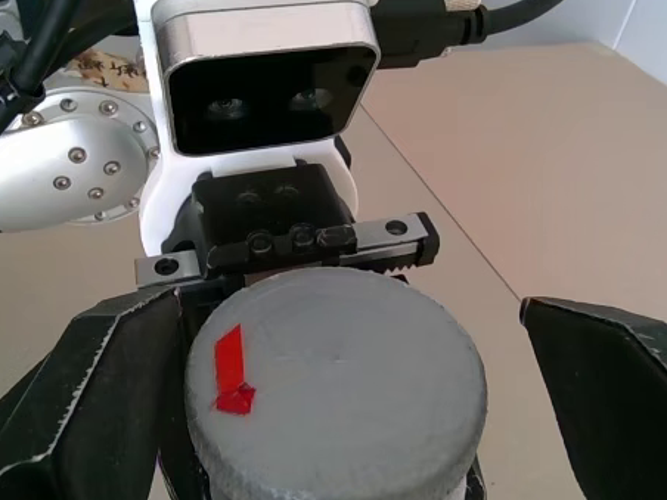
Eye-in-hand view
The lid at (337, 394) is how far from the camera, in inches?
3.3 in
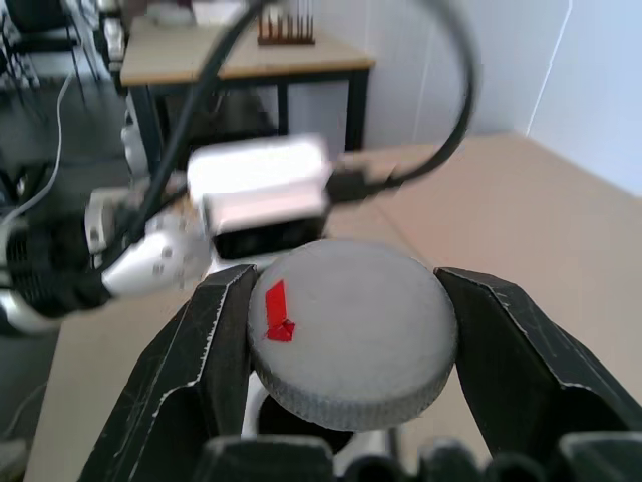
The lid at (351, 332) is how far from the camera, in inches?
3.3 in
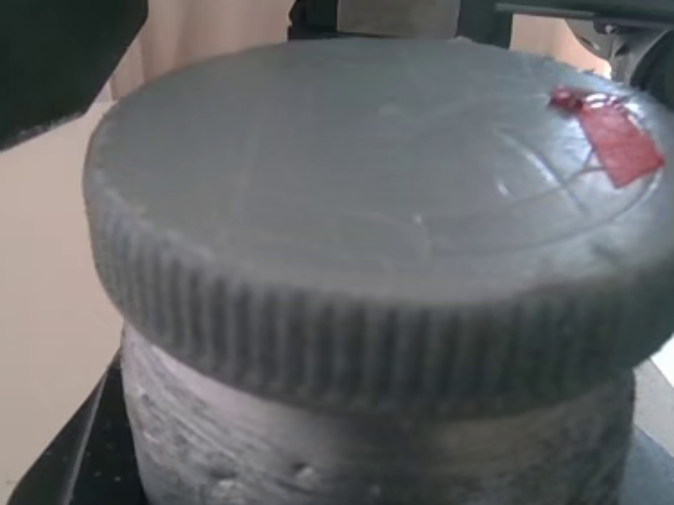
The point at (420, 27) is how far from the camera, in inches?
4.1 in
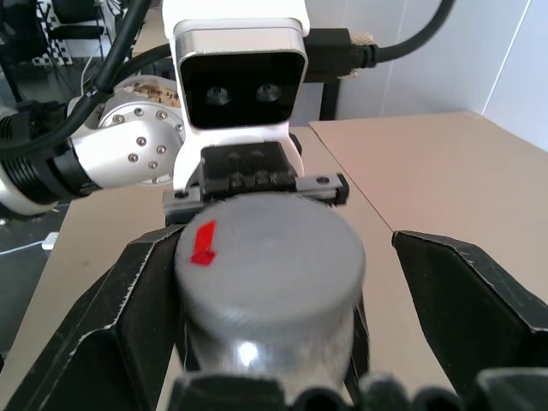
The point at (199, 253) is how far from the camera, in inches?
3.3 in
